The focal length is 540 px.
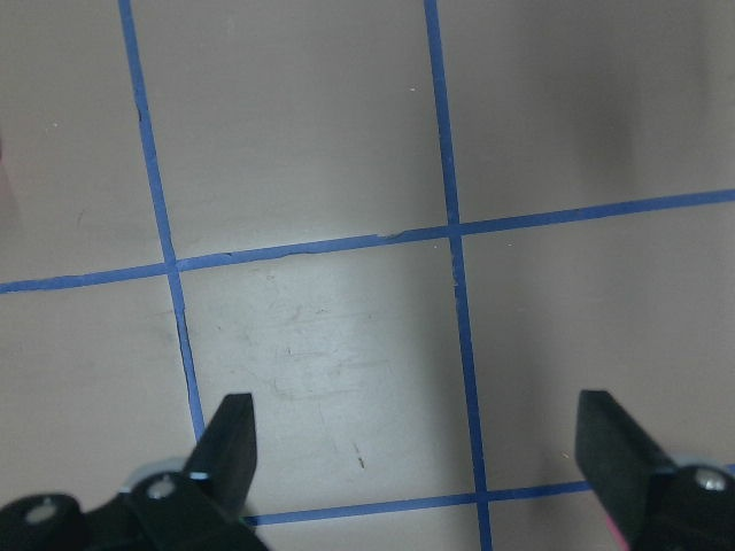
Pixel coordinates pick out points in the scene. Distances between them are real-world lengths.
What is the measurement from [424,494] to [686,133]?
1.213 ft

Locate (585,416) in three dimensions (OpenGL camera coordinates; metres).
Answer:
(0.054, -0.037, -0.138)

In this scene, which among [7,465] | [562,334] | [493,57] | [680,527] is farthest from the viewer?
[7,465]

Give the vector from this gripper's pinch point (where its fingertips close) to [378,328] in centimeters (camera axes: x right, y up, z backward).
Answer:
(-1.0, -0.8, -29.3)

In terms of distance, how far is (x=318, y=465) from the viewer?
1.549ft

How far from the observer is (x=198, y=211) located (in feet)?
1.450

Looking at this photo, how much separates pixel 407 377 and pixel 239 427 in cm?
33.8

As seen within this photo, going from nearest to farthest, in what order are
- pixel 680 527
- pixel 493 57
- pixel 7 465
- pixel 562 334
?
pixel 680 527, pixel 493 57, pixel 562 334, pixel 7 465

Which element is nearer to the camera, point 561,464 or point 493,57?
point 493,57

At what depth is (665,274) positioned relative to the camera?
0.440 meters

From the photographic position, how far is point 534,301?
17.55 inches

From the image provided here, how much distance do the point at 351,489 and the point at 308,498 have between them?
40 millimetres

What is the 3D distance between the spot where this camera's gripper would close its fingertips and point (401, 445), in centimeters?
32.8

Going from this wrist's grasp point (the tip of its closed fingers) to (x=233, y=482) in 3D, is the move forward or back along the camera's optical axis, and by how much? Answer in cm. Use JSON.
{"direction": "back", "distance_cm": 3.6}

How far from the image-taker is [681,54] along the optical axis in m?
0.415

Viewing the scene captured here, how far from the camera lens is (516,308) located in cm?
44.7

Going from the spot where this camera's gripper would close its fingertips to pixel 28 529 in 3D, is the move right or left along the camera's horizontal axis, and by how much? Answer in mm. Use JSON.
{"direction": "left", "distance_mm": 69}

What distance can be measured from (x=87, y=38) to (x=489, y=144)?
33.0 centimetres

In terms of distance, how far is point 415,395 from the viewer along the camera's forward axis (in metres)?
0.460

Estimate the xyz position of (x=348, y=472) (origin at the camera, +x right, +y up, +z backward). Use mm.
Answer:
(-25, -175, -472)

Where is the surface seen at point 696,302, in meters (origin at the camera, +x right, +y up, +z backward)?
(0.264, -0.024, -0.442)

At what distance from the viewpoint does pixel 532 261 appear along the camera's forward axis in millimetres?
441

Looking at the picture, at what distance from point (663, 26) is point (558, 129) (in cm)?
10.9

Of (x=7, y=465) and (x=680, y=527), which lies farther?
(x=7, y=465)

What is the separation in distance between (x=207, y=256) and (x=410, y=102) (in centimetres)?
20.8

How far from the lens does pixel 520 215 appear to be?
1.430 feet

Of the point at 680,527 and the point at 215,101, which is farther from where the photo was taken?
the point at 215,101
